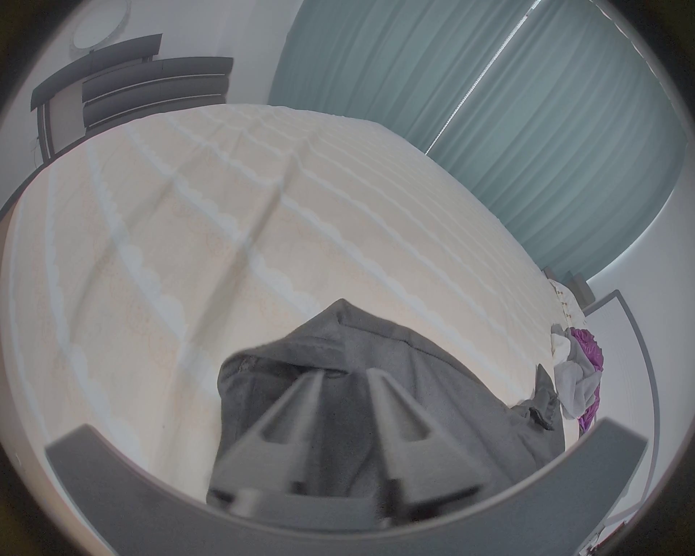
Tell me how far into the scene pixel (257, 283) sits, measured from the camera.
5.0 inches
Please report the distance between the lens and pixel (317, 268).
6.2 inches
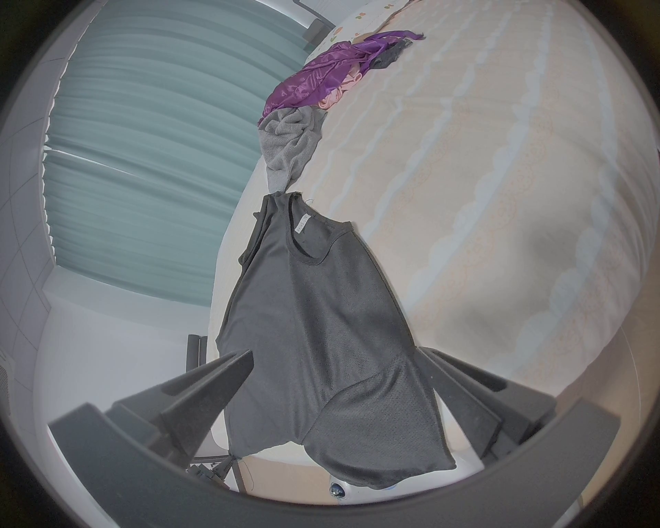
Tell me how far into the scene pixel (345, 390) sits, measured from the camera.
5.4 inches
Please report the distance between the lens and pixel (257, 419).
9.4 inches
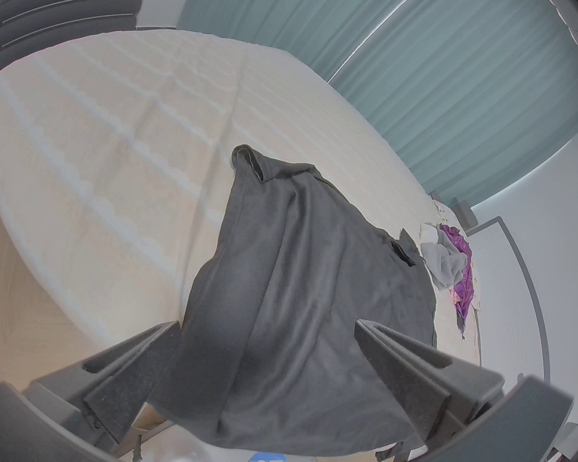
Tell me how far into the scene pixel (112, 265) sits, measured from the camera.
4.3 inches
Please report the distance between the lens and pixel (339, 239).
10.7 inches
